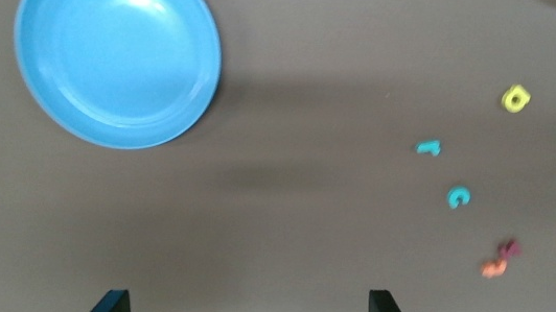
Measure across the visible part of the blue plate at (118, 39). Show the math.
Physical size ~ 19.8 cm
Edges: (16, 47), (219, 47)
Size in pixels = 219 - 16 = 203 px
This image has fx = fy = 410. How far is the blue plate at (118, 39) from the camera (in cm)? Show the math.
Depth = focal length * physical size / size in pixels = 410 * 19.8 / 203 = 40.0 cm
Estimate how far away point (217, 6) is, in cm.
41.1
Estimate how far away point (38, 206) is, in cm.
47.0
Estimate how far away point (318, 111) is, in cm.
45.0
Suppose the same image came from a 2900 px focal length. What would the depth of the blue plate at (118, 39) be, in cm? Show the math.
Depth = focal length * physical size / size in pixels = 2900 * 19.8 / 203 = 282.9 cm
